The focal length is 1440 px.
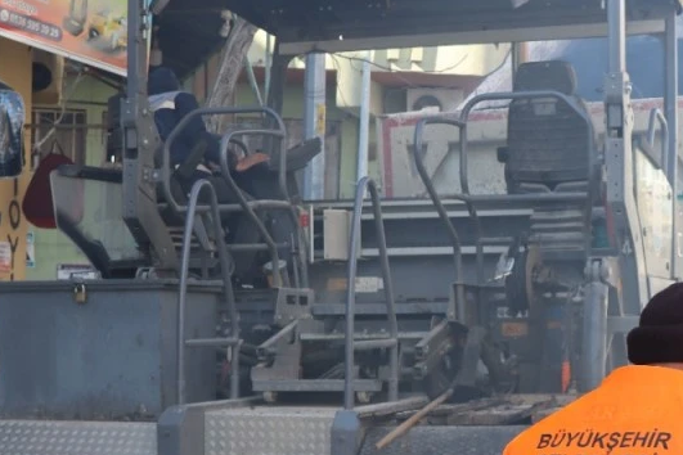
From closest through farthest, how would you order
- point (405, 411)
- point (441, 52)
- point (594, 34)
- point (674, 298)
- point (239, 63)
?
1. point (674, 298)
2. point (405, 411)
3. point (594, 34)
4. point (239, 63)
5. point (441, 52)

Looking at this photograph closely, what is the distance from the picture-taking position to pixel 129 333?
5332 millimetres

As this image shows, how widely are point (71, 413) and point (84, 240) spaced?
998 mm

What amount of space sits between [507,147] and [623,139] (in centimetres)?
92

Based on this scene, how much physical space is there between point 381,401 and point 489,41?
7.55ft

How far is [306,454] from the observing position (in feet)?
15.6

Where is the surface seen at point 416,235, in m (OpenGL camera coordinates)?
(0.33, -0.04, -6.46)

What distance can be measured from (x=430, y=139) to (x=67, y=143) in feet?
24.7

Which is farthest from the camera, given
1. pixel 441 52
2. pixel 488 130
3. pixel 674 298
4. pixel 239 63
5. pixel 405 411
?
pixel 441 52

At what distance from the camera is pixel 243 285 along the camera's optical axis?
6.23 meters

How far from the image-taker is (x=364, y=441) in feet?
15.5

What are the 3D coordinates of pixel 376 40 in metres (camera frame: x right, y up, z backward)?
(0.17, 0.91, -7.11)

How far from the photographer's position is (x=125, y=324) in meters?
5.35

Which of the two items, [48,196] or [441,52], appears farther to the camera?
[441,52]

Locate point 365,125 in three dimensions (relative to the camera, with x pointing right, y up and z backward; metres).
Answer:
(0.13, 0.52, -7.47)

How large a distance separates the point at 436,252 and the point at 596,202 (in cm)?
76

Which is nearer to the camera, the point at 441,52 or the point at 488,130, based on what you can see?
the point at 488,130

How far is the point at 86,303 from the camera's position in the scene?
5393mm

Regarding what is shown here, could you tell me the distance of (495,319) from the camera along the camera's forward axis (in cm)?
586

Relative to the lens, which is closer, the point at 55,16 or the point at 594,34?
the point at 594,34

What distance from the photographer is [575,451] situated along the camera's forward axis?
2.35 m

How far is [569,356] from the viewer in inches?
226

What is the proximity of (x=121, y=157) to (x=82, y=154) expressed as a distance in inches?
363
